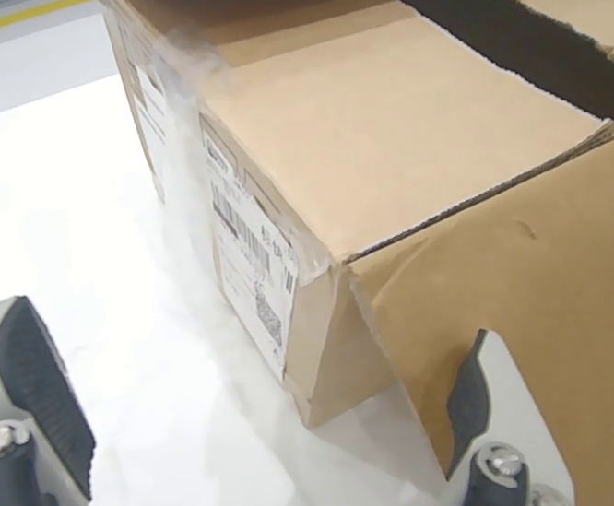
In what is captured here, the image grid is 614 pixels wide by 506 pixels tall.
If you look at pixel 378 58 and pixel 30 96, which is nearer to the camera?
pixel 378 58

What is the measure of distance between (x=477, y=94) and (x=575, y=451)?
0.415 feet

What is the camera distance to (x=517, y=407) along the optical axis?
0.10m

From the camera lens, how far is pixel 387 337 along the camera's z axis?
0.405 ft

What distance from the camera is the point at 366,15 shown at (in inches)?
8.44

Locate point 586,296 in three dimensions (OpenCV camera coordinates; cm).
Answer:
(8.3, 1.3, 13.9)

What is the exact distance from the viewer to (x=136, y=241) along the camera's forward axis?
0.33 metres

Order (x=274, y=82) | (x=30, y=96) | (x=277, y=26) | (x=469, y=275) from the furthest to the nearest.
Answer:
(x=30, y=96) → (x=277, y=26) → (x=274, y=82) → (x=469, y=275)

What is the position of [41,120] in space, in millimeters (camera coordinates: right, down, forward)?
(-260, -133, 417)

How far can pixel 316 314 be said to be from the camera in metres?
0.16

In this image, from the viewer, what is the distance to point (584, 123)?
168 mm

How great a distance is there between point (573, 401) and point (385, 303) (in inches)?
2.53

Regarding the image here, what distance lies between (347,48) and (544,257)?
117 mm

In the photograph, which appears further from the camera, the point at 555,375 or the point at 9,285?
the point at 9,285

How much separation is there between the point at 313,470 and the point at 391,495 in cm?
4.4

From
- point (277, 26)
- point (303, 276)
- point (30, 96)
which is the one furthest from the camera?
point (30, 96)

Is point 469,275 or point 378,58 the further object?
point 378,58

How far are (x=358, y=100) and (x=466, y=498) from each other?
140 millimetres

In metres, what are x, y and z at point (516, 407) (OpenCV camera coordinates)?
(0.046, 0.034, 0.098)

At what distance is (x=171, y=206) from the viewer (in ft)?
1.04

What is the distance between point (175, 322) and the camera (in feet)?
0.96

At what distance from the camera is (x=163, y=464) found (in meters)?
0.23

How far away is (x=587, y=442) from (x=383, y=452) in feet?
0.45
